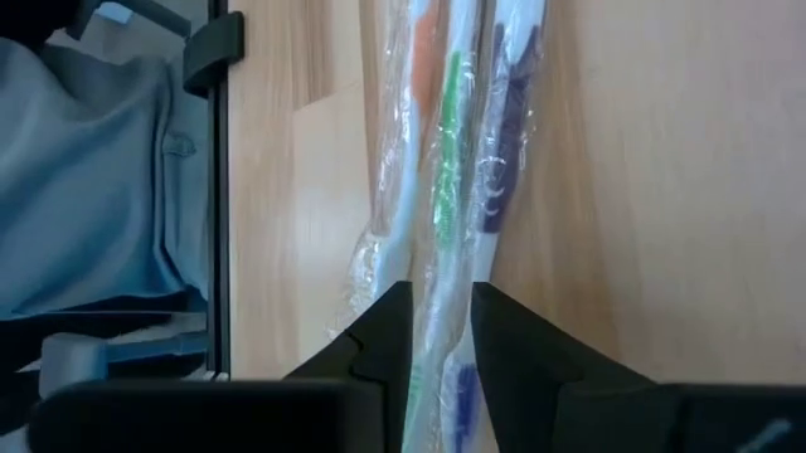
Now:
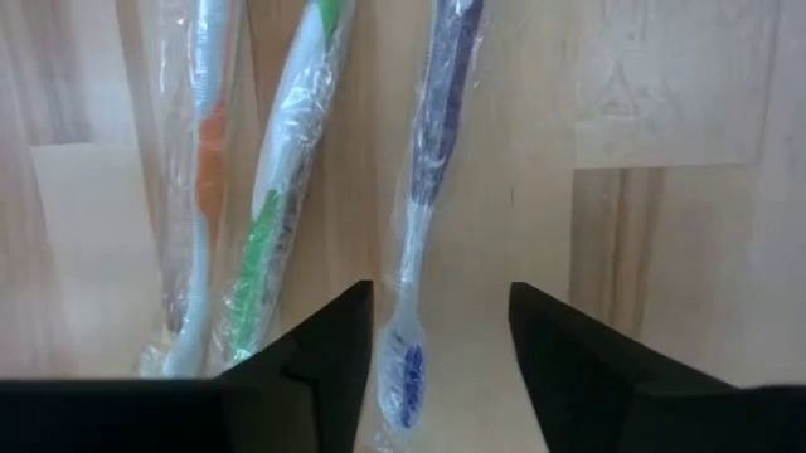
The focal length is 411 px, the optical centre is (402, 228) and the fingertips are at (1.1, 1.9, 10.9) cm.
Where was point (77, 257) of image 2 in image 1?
[312, 196]
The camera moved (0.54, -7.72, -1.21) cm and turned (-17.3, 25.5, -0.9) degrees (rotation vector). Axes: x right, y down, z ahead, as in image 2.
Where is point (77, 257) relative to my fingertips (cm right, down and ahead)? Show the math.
Match in image 1: (312, 196)
Lens distortion: small
Corrected for the turn = (312, 196) rotated by (17.3, -25.5, 0.9) degrees = (63, 32)
Shift in y = 32 − 257 = -225 px
Pixels from centre = 32 − 228 = -196 px
Depth = (focal length × move down − pixels from centre × move ahead) / shift = (411 × (-7.72) − (-196) × (-1.21)) / (-225) = (-3172.92 − 237.16) / (-225) = -3410.08 / (-225) = 15.2 cm
Right of the camera ≈ -12.2 cm
Down from the camera ≈ 1.1 cm
From the fingertips = (right, down, depth) − fingertips = (-12.2, 1.1, 15.2) − (1.1, 1.9, 10.9) = (-13.3, -0.8, 4.3) cm
Would closing now pinch that exact spot? no
